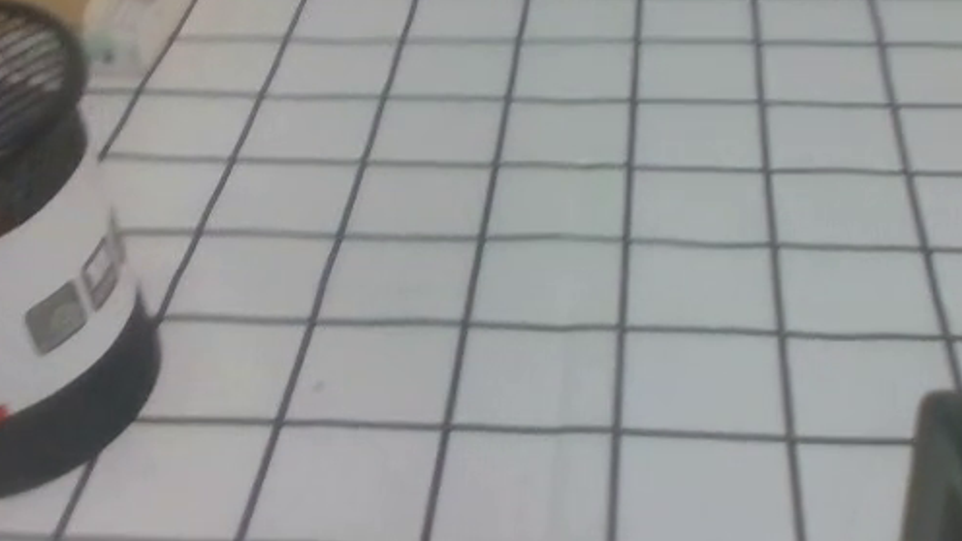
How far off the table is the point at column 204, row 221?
It's 0 millimetres up.
